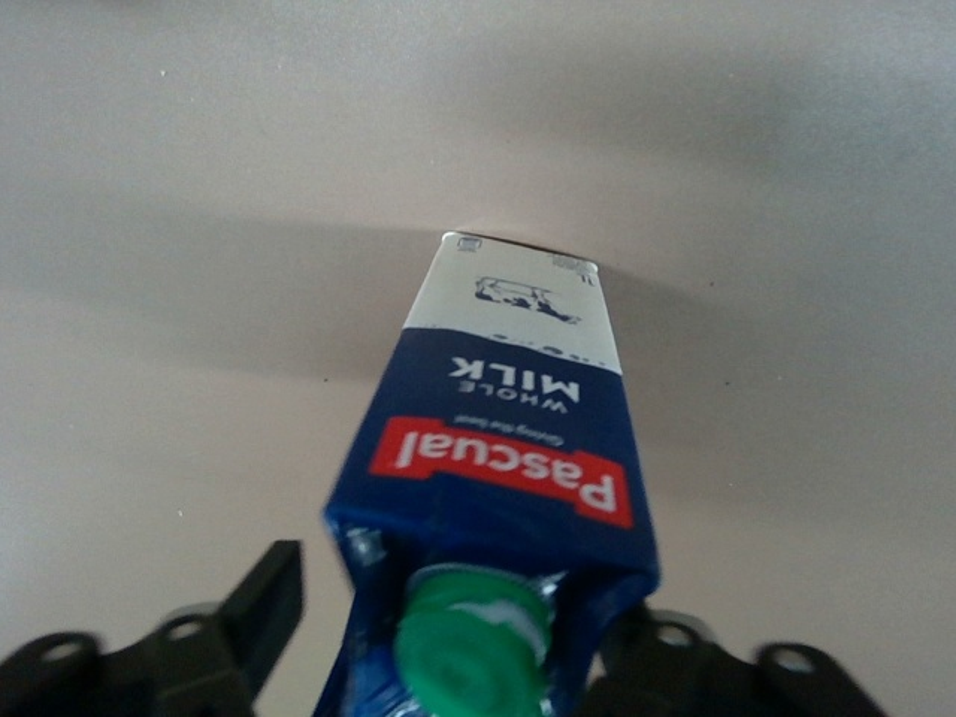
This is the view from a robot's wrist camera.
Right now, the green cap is 5 cm from the gripper tips.
